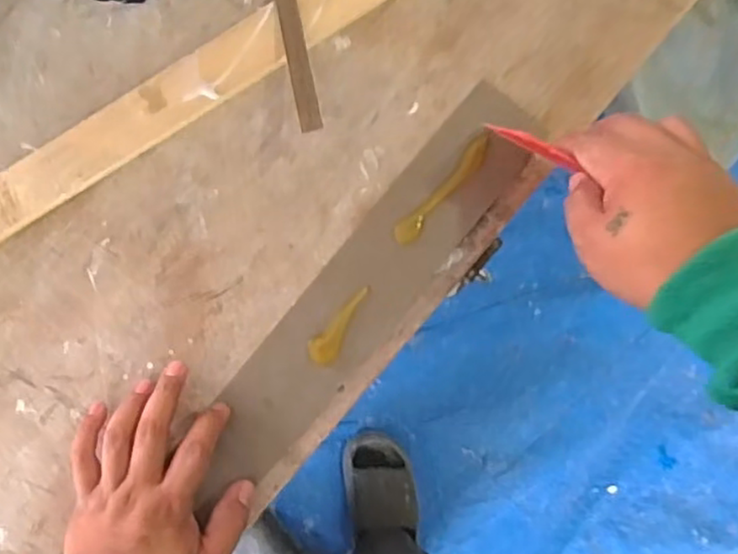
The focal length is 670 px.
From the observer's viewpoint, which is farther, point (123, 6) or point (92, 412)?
point (123, 6)

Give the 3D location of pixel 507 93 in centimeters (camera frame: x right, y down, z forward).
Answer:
(9.3, -12.9, 50.7)

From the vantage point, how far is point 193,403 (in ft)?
1.504

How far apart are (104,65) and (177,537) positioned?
0.341m

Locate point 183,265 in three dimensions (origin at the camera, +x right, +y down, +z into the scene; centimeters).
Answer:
(-13.4, -0.8, 46.8)

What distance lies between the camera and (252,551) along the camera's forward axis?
43.33 inches

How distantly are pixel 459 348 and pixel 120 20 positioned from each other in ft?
2.893

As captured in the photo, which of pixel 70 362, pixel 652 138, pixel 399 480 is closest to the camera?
pixel 652 138

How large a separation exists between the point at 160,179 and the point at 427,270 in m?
0.202

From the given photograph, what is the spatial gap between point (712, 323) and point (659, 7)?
269 millimetres

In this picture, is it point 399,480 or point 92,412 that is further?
point 399,480

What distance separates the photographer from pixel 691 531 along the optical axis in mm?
1247

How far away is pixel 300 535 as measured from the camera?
3.884ft

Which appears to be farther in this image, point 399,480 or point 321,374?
point 399,480

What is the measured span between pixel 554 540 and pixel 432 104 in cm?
96.9

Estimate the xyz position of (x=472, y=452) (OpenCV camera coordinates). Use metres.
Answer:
(0.170, 0.307, 1.221)

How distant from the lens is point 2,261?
453mm

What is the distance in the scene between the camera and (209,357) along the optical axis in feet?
1.523

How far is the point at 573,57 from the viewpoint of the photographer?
0.515 metres

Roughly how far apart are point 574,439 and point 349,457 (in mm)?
391

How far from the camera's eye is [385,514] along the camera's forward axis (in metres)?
1.143

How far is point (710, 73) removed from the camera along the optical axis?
106.9 centimetres

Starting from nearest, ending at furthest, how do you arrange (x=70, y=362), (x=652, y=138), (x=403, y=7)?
(x=652, y=138) < (x=70, y=362) < (x=403, y=7)
